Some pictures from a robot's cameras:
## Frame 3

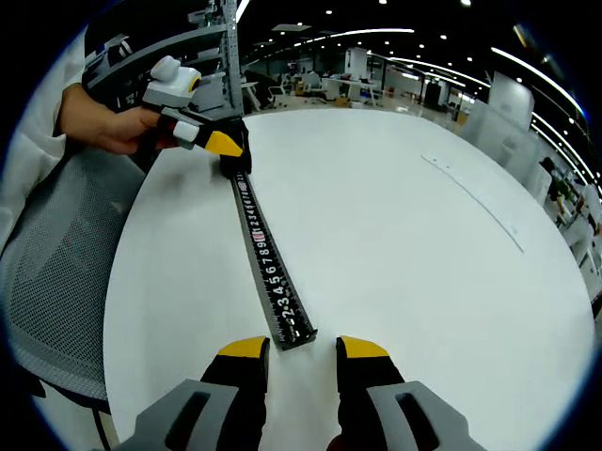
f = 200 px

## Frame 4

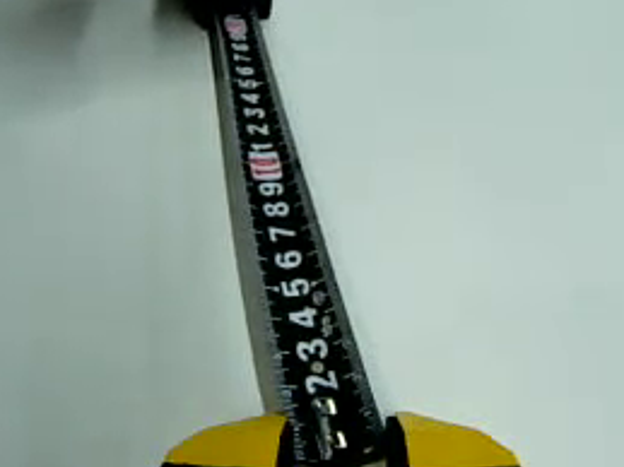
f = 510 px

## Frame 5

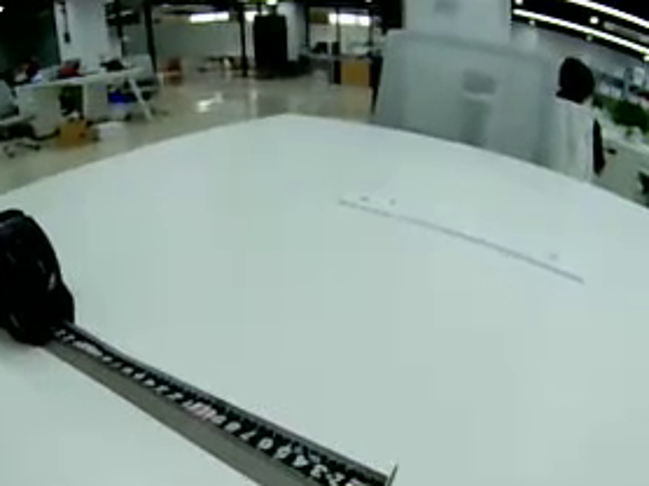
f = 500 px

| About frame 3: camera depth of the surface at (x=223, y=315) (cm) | 13.8 |
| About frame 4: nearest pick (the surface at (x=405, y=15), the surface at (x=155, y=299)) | surface at (x=155, y=299) |
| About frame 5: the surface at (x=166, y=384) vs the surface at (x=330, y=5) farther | surface at (x=330, y=5) |
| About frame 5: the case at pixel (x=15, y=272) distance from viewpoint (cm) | 27.8 |
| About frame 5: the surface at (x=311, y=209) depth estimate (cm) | 51.1 |
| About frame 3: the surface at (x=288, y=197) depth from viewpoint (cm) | 22.8 |
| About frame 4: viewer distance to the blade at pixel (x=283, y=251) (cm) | 15.5 |
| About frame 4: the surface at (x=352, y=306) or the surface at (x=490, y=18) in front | surface at (x=352, y=306) |
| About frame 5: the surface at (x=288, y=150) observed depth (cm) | 72.6 |
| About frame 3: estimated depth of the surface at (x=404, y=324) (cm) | 13.3 |
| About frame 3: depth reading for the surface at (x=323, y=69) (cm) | 417.2 |
